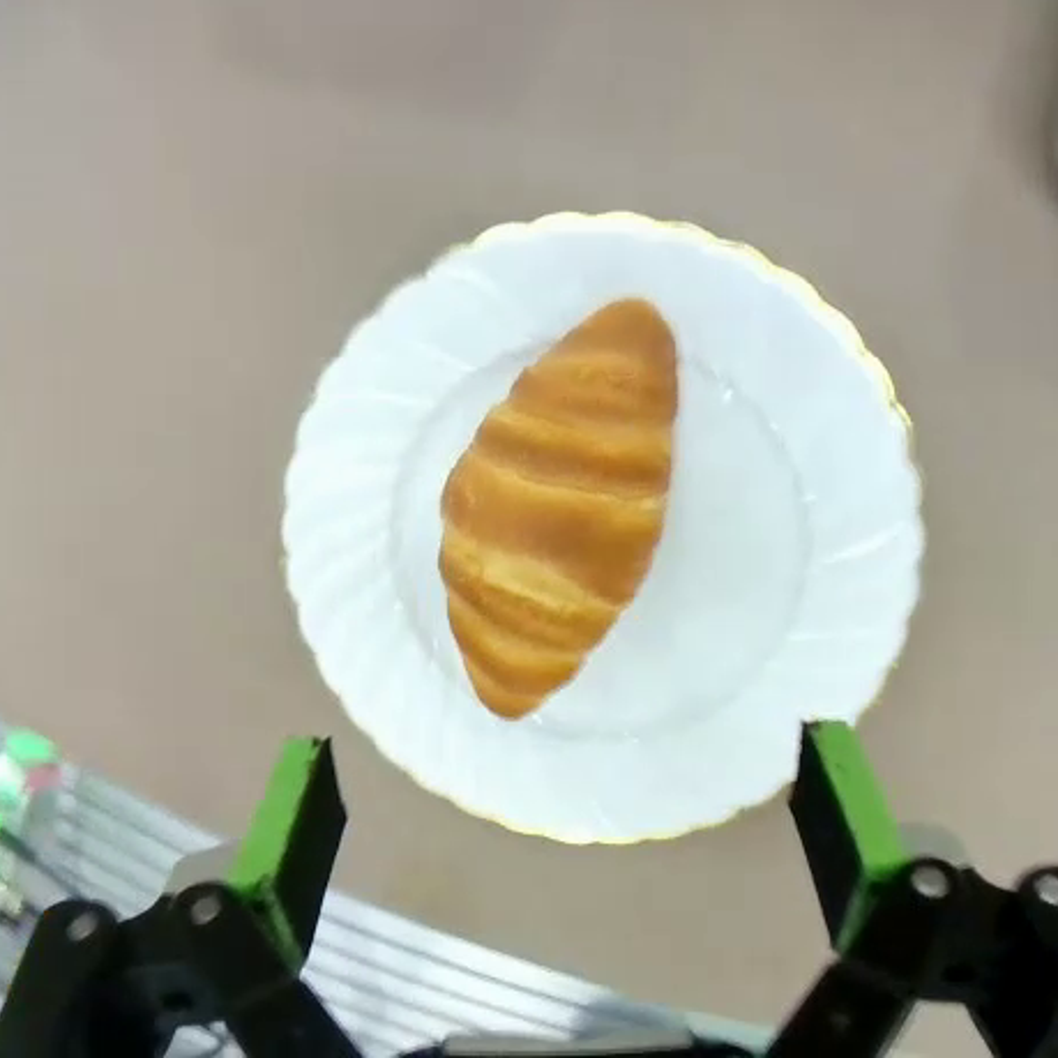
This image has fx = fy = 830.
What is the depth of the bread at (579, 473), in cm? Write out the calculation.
Physical size ~ 12.7 cm
Edges: (463, 660), (669, 330)
Size in pixels = sqrt((669 - 463)**2 + (660 - 330)**2) = 389 px
Distance = focal length * physical size / size in pixels = 830 * 12.7 / 389 = 27.1 cm
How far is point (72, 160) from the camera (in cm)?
28.5
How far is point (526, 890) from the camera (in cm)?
33.5
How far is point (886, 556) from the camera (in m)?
0.265
